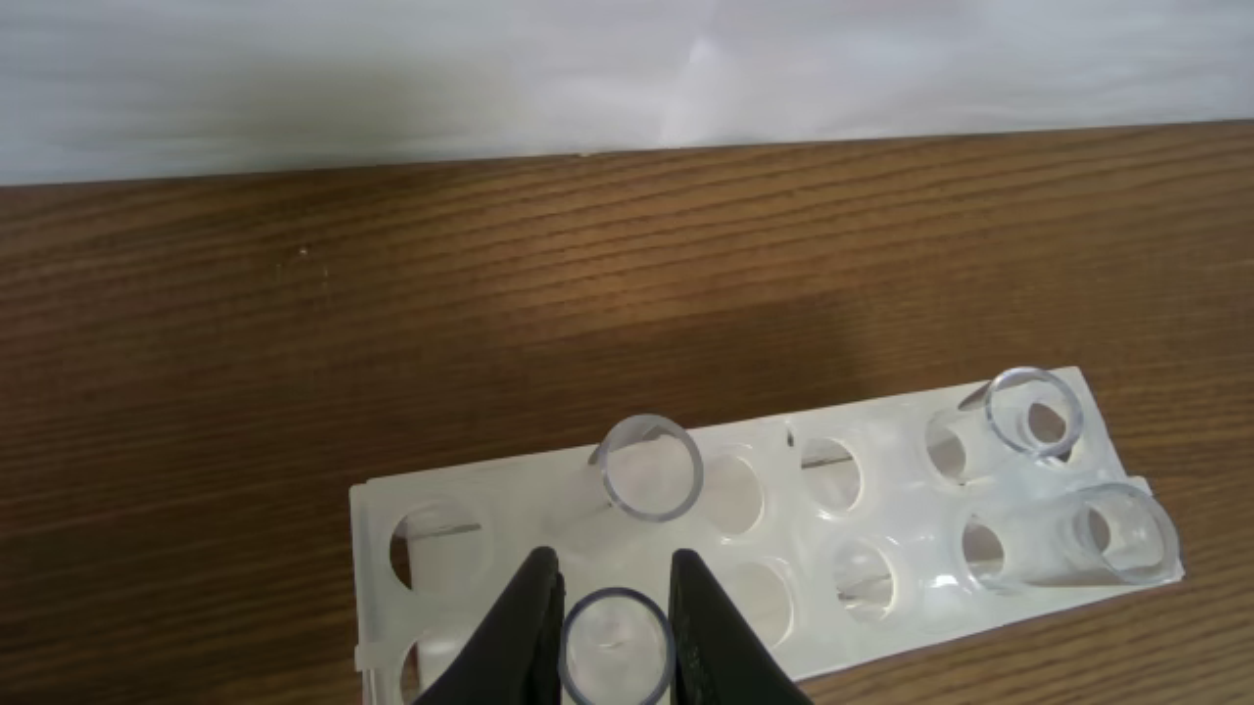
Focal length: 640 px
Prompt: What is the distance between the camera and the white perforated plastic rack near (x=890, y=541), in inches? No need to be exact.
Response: 5 in

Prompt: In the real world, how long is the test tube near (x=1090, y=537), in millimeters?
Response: 45 mm

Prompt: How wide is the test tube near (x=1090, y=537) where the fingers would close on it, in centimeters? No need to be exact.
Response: 2 cm

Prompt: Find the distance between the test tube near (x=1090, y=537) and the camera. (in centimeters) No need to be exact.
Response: 14 cm

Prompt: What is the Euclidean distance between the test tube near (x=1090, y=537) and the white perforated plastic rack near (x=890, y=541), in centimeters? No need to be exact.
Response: 5 cm

